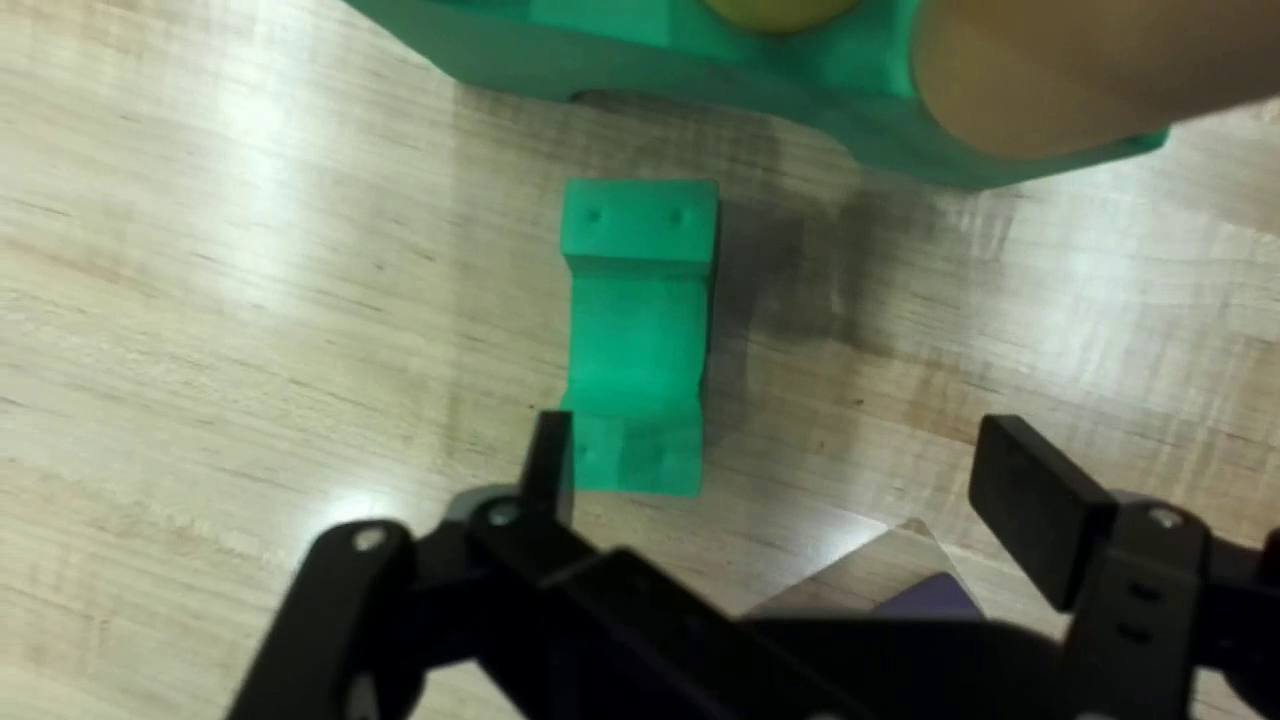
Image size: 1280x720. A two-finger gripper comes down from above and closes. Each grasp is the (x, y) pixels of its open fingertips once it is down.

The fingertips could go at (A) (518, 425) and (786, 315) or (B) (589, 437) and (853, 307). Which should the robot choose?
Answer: A

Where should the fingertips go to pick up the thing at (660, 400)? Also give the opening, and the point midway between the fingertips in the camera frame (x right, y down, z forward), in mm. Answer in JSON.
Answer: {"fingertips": [[538, 322], [745, 334]], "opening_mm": 58, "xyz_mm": [0, -9, 205]}

